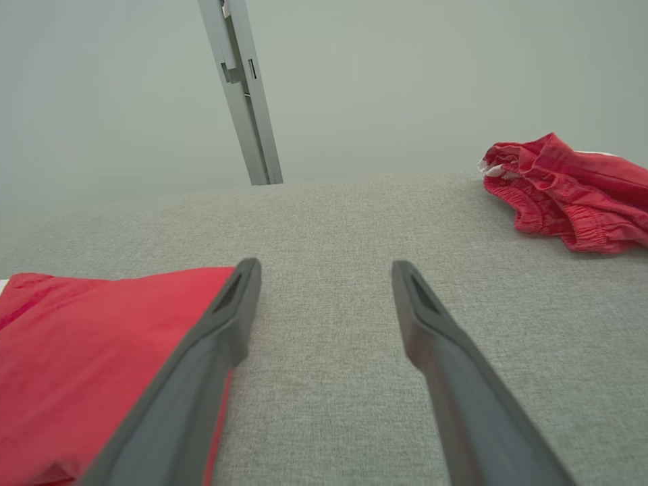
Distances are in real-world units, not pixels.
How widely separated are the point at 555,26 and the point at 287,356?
2.390ft

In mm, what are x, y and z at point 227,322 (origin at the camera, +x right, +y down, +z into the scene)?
(-24, 20, 81)

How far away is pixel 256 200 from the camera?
0.405 meters

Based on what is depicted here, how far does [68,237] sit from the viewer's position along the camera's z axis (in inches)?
15.32

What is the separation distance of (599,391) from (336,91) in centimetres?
62.3

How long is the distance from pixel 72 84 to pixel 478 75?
2.674 ft

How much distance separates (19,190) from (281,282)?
93.6 cm

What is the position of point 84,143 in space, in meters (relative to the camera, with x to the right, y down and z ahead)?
(-0.543, -0.226, 0.728)

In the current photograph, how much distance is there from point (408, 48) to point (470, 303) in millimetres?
554

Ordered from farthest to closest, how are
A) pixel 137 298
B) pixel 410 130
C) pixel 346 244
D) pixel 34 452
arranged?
pixel 410 130 > pixel 346 244 > pixel 137 298 > pixel 34 452

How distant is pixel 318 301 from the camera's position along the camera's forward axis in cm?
24.3

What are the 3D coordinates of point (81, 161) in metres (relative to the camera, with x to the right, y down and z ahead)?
(-0.571, -0.192, 0.755)

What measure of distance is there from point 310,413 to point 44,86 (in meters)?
0.863

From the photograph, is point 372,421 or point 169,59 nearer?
point 372,421

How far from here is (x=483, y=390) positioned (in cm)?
6.5

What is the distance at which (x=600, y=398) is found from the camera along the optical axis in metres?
0.169

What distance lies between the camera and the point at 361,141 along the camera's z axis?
706 millimetres

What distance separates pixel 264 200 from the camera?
0.400 meters

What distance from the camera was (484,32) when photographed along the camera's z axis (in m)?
0.589

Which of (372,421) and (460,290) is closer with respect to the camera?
(372,421)

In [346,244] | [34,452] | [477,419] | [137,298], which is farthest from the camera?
[346,244]

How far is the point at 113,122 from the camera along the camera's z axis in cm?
70.0

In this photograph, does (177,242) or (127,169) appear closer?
(177,242)
